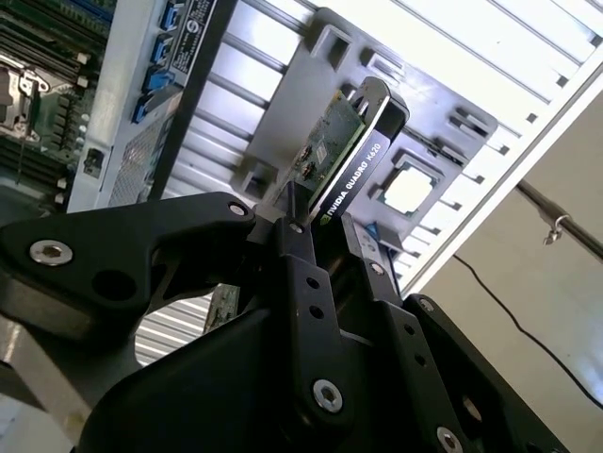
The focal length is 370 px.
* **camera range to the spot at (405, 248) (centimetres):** 47.1
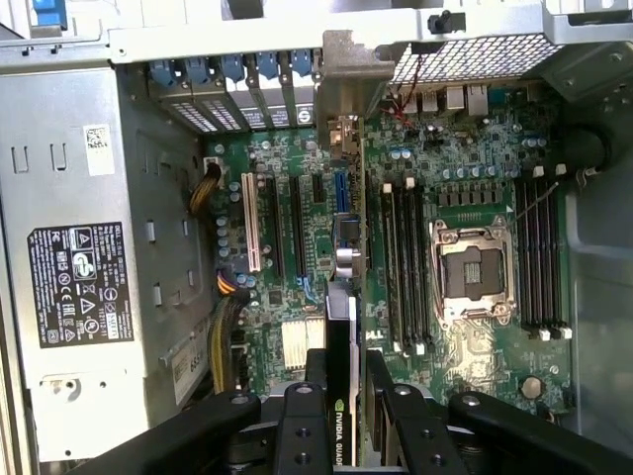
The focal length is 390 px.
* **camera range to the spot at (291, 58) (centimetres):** 22.5
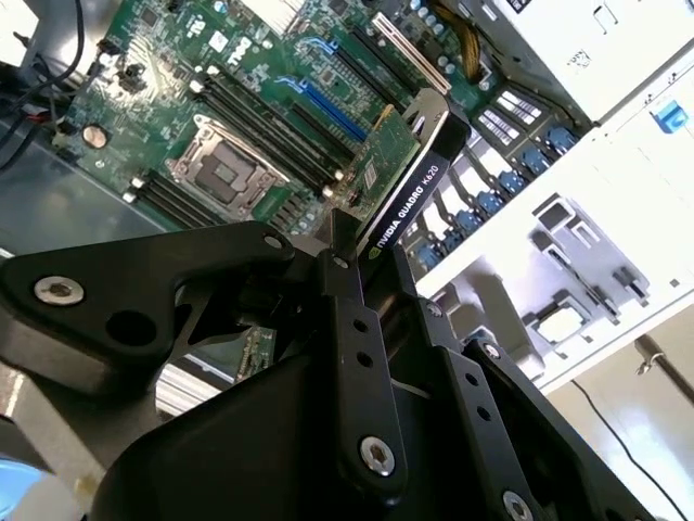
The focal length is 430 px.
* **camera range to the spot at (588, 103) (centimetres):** 24.7
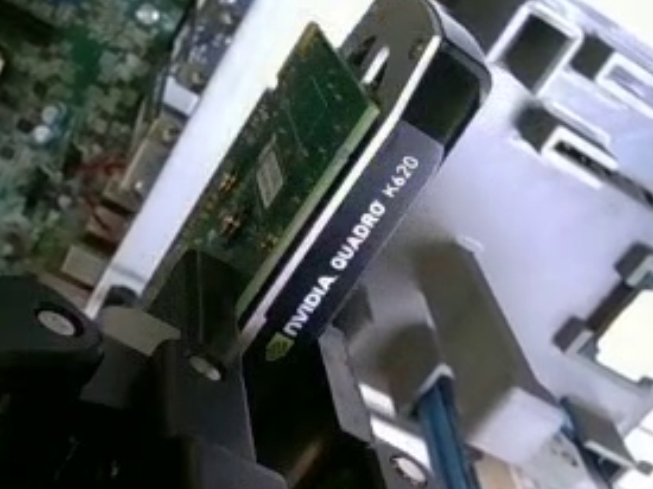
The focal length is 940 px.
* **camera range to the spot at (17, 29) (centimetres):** 38.8
